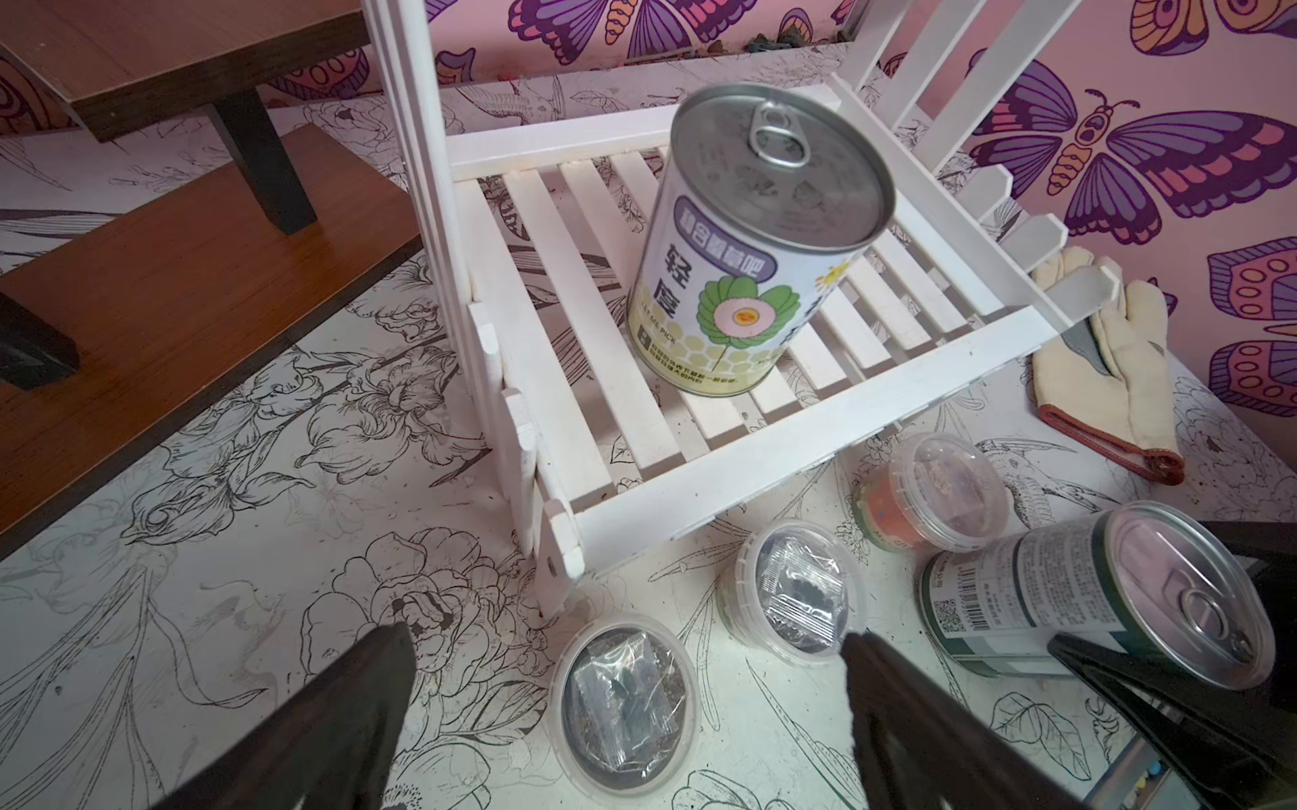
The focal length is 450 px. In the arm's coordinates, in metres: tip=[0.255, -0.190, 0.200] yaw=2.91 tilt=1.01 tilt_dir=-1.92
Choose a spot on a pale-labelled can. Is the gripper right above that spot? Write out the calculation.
Pale-labelled can: pixel (1128, 578)
Spot straight below the gripper: (579, 667)
Offset right in the picture ≈ 0.244 m
Offset up in the picture ≈ 0.032 m
Picture right, in the arm's axes = (cos(yaw), sin(yaw)) = (cos(2.91), sin(2.91)) = (-0.973, 0.230)
Picture up, in the arm's axes = (-sin(yaw), cos(yaw)) = (-0.230, -0.973)
Move = offset right × picture right + offset up × picture up = 0.244 × (-0.973, 0.230) + 0.032 × (-0.230, -0.973) = (-0.245, 0.025) m
Goal = tip + move = (0.255, -0.190) + (-0.245, 0.025) = (0.010, -0.165) m
Length of the move = √((-0.245)² + 0.025²) = 0.246 m
Lined up (within 0.02 m)? 0.246 ≥ 0.02, so no
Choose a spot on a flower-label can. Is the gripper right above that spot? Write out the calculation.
Flower-label can: pixel (777, 195)
Spot straight below the gripper: (579, 667)
Offset right in the picture ≈ 0.042 m
Offset up in the picture ≈ 0.115 m
Picture right, in the arm's axes = (cos(yaw), sin(yaw)) = (cos(2.91), sin(2.91)) = (-0.973, 0.230)
Picture up, in the arm's axes = (-sin(yaw), cos(yaw)) = (-0.230, -0.973)
Move = offset right × picture right + offset up × picture up = 0.042 × (-0.973, 0.230) + 0.115 × (-0.230, -0.973) = (-0.067, -0.102) m
Goal = tip + move = (0.255, -0.190) + (-0.067, -0.102) = (0.188, -0.292) m
Length of the move = √((-0.067)² + (-0.102)²) = 0.122 m
Lined up (within 0.02 m)? 0.122 ≥ 0.02, so no
